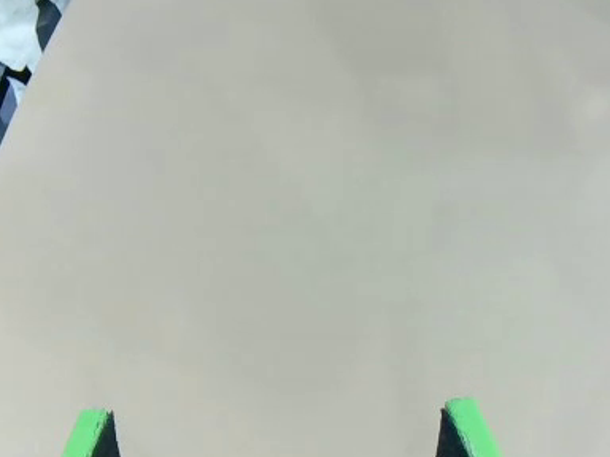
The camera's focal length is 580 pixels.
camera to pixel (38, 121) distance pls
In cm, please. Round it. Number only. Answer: 45
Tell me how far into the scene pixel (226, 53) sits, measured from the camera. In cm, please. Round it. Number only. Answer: 48
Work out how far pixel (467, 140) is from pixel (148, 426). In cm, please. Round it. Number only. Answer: 31
